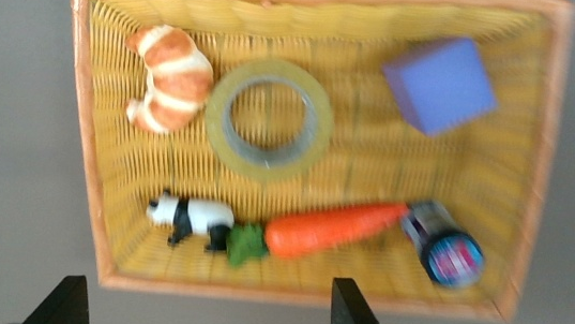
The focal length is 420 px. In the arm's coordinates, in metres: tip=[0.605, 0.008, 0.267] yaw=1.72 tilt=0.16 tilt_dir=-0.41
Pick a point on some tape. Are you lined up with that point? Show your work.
Tape: pixel (261, 164)
Spot straight below the gripper: (245, 158)
Error right in the image ≈ 0.015 m
Error up in the image ≈ -0.006 m
Image right, in the arm's axes = (cos(yaw), sin(yaw)) = (cos(1.72), sin(1.72)) = (-0.149, 0.989)
Image up, in the arm's axes = (-sin(yaw), cos(yaw)) = (-0.989, -0.149)
Move = error right · image right + error up · image up = 0.015 · (-0.149, 0.989) + (-0.006) · (-0.989, -0.149) = (0.004, 0.016) m
New position = tip + move = (0.605, 0.008) + (0.004, 0.016) = (0.609, 0.024) m
Length of the move = √(0.004² + 0.016²) = 0.016 m
Lined up (within 0.02 m)? 0.016 < 0.02, so yes
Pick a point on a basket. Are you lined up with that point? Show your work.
Basket: pixel (485, 167)
Spot straight below the gripper: (245, 158)
Error right in the image ≈ 0.225 m
Error up in the image ≈ -0.015 m
Image right, in the arm's axes = (cos(yaw), sin(yaw)) = (cos(1.72), sin(1.72)) = (-0.149, 0.989)
Image up, in the arm's axes = (-sin(yaw), cos(yaw)) = (-0.989, -0.149)
Move = error right · image right + error up · image up = 0.225 · (-0.149, 0.989) + (-0.015) · (-0.989, -0.149) = (-0.019, 0.225) m
New position = tip + move = (0.605, 0.008) + (-0.019, 0.225) = (0.586, 0.233) m
Length of the move = √((-0.019)² + 0.225²) = 0.226 m
Lined up (within 0.02 m)? 0.226 ≥ 0.02, so no
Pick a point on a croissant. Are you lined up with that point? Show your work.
Croissant: pixel (179, 70)
Spot straight below the gripper: (245, 158)
Error right in the image ≈ -0.056 m
Error up in the image ≈ 0.081 m
Image right, in the arm's axes = (cos(yaw), sin(yaw)) = (cos(1.72), sin(1.72)) = (-0.149, 0.989)
Image up, in the arm's axes = (-sin(yaw), cos(yaw)) = (-0.989, -0.149)
Move = error right · image right + error up · image up = -0.056 · (-0.149, 0.989) + 0.081 · (-0.989, -0.149) = (-0.072, -0.067) m
New position = tip + move = (0.605, 0.008) + (-0.072, -0.067) = (0.533, -0.059) m
Length of the move = √((-0.072)² + (-0.067)²) = 0.098 m
Lined up (within 0.02 m)? 0.098 ≥ 0.02, so no
